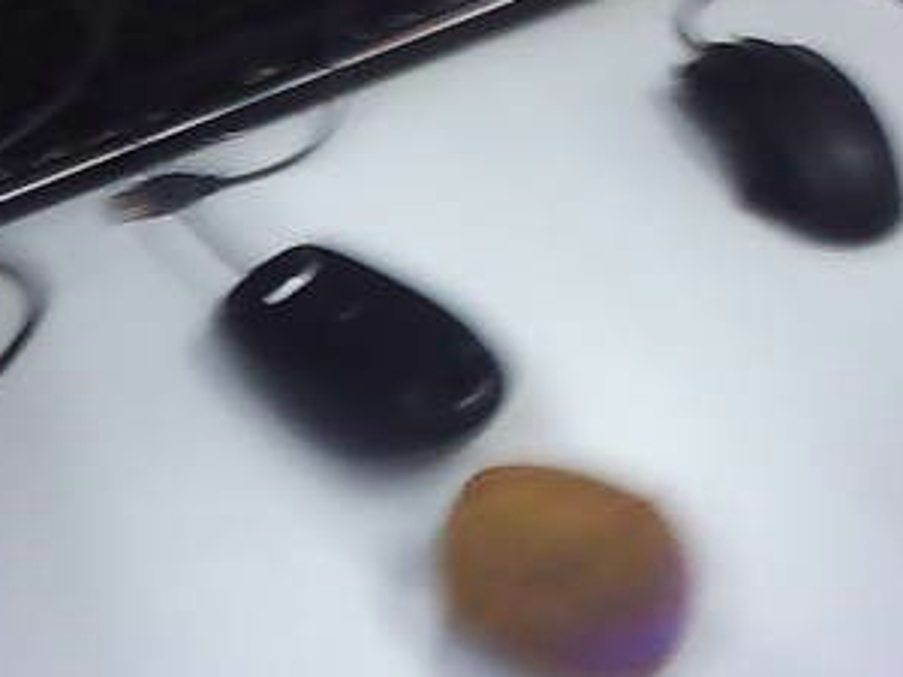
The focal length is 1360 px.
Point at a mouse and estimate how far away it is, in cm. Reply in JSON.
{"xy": [799, 133], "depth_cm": 51.1}
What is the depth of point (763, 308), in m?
0.49
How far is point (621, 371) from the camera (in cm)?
46.6
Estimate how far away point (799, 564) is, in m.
0.41
